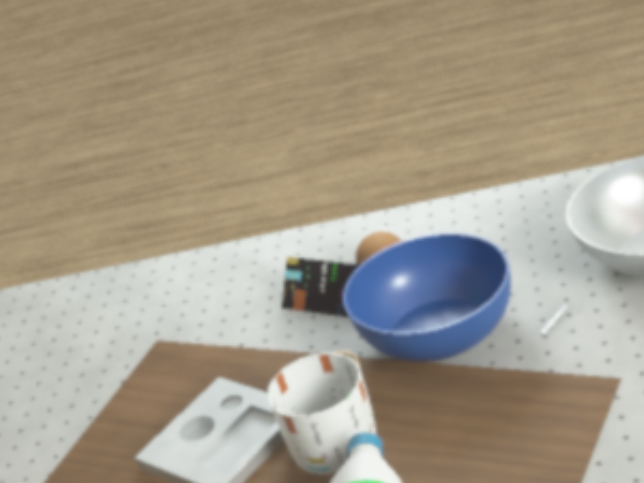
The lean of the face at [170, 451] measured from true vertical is 89 deg.
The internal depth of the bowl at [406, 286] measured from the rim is 2.3 inches.
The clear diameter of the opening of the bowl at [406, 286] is 6.1 inches.
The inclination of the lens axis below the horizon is 31 deg.
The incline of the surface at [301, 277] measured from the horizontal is 51 deg.
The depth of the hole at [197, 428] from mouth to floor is 0.5 inches.
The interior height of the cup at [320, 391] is 2.5 inches.
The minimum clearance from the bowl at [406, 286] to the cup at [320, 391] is 1.8 inches.
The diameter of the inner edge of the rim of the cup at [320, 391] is 3.2 inches.
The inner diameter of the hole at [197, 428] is 1.4 inches.
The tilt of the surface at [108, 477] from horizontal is 0 deg.
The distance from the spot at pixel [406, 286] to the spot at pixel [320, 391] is 6.8 inches.
